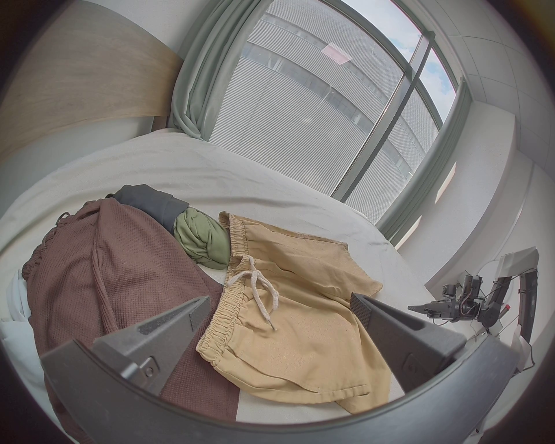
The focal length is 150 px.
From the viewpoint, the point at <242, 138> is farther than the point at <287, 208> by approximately 46.3 cm.
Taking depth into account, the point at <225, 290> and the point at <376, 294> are 45.7 cm apart.
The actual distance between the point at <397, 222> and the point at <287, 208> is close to 179.5 cm.
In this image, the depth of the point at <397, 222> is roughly 160.0 cm.
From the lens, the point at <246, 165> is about 86.1 cm away.
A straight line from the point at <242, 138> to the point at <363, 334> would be 129.1 cm long.
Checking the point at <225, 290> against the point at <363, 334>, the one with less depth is the point at <225, 290>.
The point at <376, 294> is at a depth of 39.6 cm.
